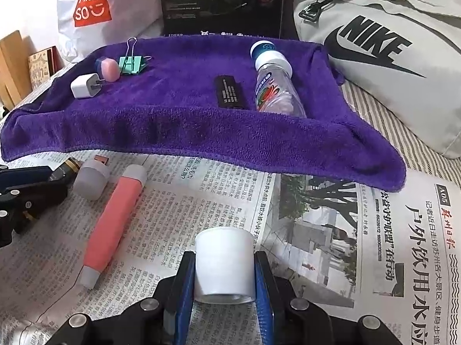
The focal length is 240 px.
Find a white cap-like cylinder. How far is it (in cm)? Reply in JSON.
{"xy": [225, 250], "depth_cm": 10.3}
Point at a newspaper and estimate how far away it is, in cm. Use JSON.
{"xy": [356, 249], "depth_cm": 12.8}
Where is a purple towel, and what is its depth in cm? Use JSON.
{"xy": [164, 109], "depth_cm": 15.3}
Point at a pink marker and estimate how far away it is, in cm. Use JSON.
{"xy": [106, 235], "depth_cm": 12.6}
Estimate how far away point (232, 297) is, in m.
0.10
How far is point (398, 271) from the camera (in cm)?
11.5
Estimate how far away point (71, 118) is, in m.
0.17
